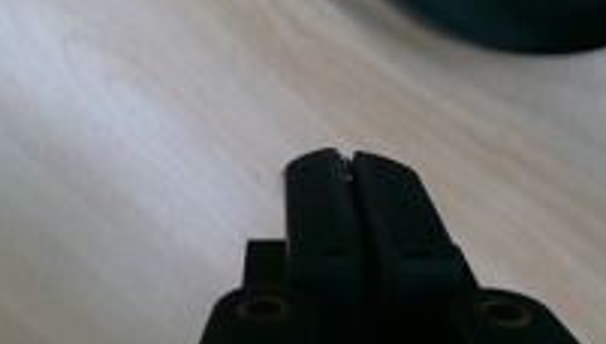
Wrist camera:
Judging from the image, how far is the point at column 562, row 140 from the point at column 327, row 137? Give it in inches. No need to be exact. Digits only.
4

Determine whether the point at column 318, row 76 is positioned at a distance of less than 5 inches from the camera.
Nope

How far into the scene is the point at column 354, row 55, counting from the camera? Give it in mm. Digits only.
251

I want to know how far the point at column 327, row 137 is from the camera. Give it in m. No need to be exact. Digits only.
0.26

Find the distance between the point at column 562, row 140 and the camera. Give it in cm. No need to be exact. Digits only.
26

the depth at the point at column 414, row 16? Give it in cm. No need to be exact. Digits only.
25

